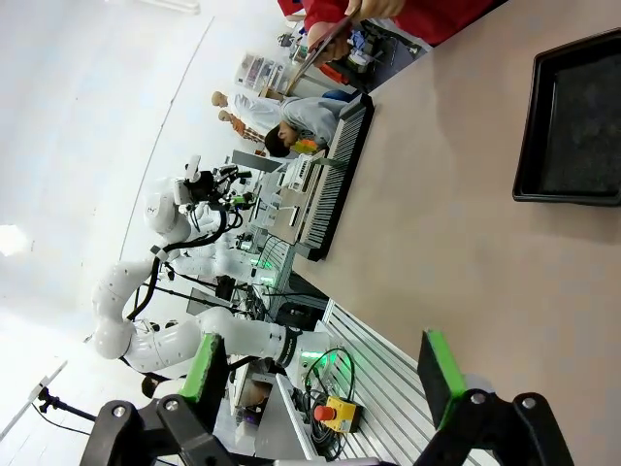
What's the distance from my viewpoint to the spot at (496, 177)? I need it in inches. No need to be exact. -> 15 in
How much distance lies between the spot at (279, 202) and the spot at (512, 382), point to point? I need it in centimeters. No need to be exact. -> 258 cm
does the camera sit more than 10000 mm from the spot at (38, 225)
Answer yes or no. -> No
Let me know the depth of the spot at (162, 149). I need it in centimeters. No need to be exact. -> 450 cm
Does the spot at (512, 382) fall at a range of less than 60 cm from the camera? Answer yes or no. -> Yes
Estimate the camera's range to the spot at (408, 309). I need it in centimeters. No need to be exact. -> 49 cm
